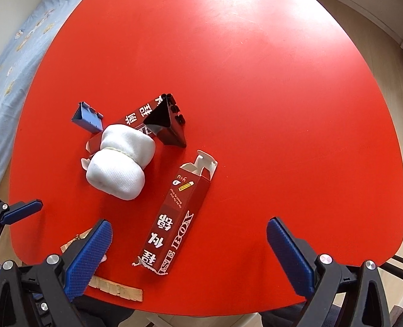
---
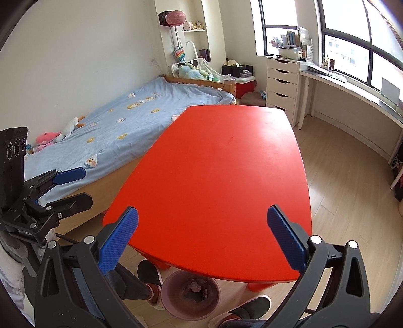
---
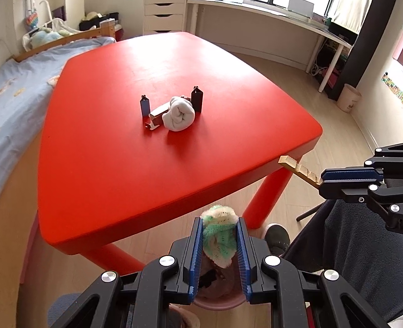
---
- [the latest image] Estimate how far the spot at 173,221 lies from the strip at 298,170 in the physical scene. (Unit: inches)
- 23.9 inches.
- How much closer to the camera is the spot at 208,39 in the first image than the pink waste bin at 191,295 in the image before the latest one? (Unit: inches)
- 13.2 inches.
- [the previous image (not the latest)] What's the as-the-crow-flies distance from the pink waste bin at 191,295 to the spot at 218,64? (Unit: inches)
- 97.8 inches.
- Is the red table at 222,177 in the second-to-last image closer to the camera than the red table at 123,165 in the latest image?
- No.
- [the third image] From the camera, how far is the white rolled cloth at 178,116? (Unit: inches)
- 10.6 inches.
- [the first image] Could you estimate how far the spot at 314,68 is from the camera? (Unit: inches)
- 5.7 inches.
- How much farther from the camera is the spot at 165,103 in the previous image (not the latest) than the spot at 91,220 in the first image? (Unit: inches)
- 38.7 inches.
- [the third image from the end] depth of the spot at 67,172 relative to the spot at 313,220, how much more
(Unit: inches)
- 1.6 inches.
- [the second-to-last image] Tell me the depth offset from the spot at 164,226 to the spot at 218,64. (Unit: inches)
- 63.0 inches.
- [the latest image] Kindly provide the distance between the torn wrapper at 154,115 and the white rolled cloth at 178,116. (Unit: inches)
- 1.7 inches.
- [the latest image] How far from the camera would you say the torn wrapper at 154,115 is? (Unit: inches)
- 11.2 inches.
